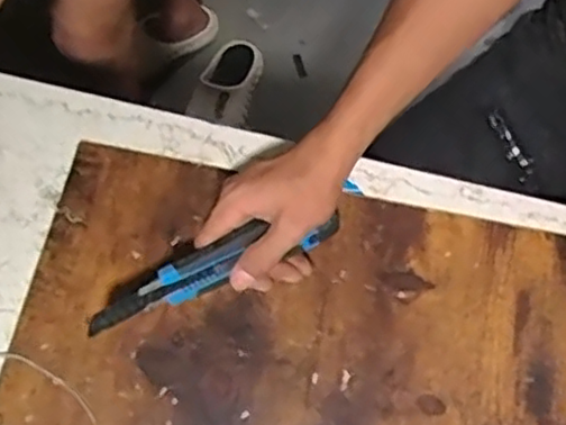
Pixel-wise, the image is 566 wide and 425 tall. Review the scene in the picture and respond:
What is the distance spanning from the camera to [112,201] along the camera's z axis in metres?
0.597

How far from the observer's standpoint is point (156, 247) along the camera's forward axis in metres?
0.586

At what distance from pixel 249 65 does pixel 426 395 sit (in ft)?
3.616

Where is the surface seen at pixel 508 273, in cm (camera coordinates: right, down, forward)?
(17.4, 4.7, 57.3)

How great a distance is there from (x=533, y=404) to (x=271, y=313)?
20.2 cm

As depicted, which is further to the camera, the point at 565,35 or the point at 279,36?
the point at 279,36

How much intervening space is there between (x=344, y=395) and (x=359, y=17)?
1.266m

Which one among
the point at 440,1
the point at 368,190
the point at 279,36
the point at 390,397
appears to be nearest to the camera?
the point at 440,1

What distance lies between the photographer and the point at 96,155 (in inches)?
24.00

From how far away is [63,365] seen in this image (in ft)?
1.817

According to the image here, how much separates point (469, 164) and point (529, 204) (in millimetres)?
56

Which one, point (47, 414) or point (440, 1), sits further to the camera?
point (47, 414)

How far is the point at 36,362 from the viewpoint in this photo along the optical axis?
555 millimetres

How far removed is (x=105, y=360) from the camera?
0.557 meters

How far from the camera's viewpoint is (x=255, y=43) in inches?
62.46

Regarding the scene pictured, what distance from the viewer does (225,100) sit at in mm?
1473

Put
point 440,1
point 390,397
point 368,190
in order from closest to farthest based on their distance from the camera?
point 440,1
point 390,397
point 368,190

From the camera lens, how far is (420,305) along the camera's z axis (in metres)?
0.565

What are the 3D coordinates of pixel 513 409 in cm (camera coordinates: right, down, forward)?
(16.7, 14.2, 54.5)

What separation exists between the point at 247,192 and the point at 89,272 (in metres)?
0.155

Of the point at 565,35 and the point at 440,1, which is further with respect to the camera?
the point at 565,35

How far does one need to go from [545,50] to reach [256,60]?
1030 mm

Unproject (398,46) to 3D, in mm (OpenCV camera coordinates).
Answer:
(79, -114, 496)
